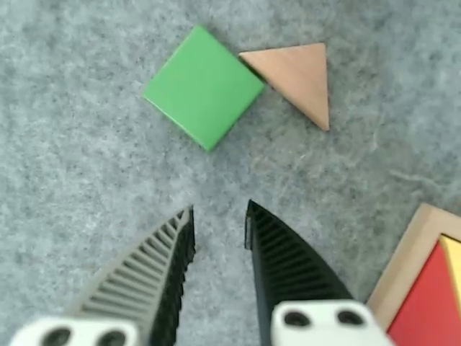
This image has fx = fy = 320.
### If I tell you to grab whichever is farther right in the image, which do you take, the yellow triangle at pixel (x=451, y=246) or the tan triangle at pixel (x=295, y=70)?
The yellow triangle

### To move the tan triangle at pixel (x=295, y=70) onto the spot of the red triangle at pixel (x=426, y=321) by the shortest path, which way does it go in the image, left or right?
Right

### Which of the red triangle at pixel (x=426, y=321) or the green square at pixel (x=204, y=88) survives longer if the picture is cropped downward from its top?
The red triangle

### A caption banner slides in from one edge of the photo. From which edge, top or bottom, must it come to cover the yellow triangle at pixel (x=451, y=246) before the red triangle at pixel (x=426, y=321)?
Top

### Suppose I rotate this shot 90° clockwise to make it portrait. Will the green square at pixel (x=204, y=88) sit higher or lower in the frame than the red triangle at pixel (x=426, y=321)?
Higher

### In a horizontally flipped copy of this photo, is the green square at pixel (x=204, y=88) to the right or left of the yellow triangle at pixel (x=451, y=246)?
Right

